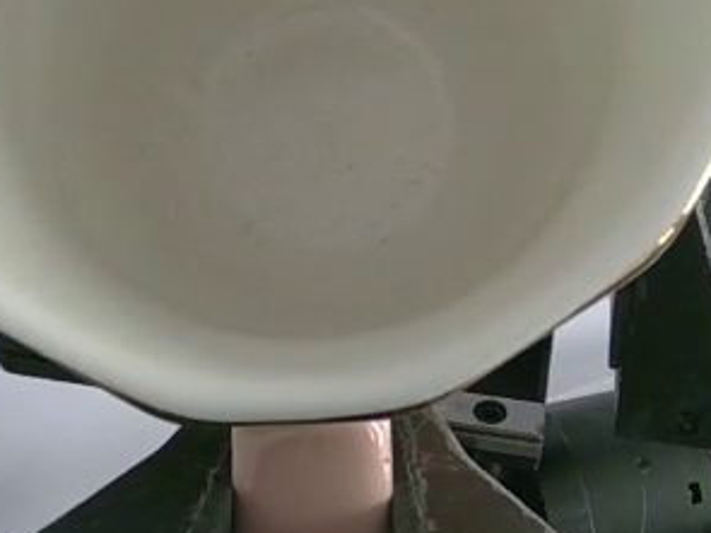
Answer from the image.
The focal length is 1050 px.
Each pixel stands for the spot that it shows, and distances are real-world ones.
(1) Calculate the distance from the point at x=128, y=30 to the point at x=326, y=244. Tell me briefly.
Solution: About 3.4 centimetres apart.
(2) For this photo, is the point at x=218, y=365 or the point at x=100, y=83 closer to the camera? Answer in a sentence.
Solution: Pretty sure it's the point at x=218, y=365.
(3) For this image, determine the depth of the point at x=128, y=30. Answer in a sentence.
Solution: It's roughly 12.3 centimetres from the lens.
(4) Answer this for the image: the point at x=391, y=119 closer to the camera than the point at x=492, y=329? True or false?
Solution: false
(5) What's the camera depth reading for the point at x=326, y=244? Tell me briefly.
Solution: About 12.3 centimetres from the camera.
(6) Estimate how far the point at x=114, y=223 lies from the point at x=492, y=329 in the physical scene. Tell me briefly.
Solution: Just about 5.0 centimetres.
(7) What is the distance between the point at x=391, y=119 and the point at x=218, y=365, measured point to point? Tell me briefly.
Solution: Looks like 5.1 centimetres.
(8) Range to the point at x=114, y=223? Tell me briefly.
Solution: About 11.7 centimetres from the camera.
